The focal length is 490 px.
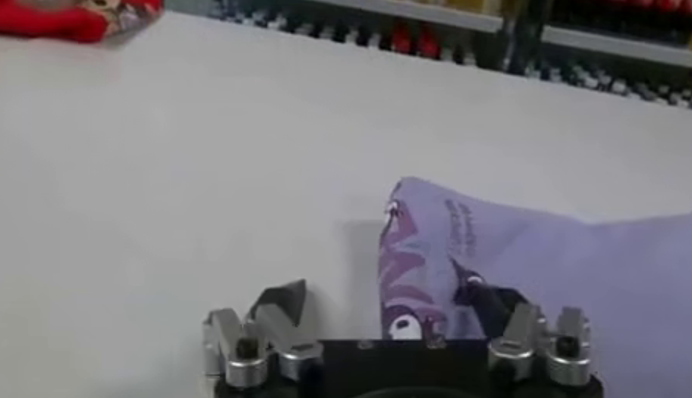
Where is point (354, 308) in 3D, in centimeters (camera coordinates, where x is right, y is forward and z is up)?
(0.5, 26.6, -5.9)

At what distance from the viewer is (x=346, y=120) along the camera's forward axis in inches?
16.69

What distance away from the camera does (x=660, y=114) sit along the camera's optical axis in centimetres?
55.8

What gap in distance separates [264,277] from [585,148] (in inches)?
13.45

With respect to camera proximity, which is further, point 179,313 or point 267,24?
point 267,24

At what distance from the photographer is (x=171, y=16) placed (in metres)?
0.586

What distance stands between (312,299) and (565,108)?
1.340ft

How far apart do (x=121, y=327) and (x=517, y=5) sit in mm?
1273

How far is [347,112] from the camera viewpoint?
0.436m

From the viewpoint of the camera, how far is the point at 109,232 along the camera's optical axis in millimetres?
267

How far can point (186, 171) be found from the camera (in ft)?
1.062

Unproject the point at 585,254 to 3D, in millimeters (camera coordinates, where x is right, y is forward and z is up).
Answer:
(155, 311, -36)

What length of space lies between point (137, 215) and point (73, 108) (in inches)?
5.66

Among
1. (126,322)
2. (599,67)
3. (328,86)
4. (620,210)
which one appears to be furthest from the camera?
(599,67)

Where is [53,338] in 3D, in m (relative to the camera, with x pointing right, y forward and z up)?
(-0.124, 0.212, -0.059)

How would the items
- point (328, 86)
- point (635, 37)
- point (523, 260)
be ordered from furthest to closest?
point (635, 37), point (328, 86), point (523, 260)

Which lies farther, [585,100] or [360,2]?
[360,2]

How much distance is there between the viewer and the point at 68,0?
0.498 m

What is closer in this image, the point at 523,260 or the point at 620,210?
the point at 523,260

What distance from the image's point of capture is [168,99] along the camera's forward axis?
40.2 centimetres

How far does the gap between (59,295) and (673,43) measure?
157.3cm

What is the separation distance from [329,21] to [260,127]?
1.297 meters

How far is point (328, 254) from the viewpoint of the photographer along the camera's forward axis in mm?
279
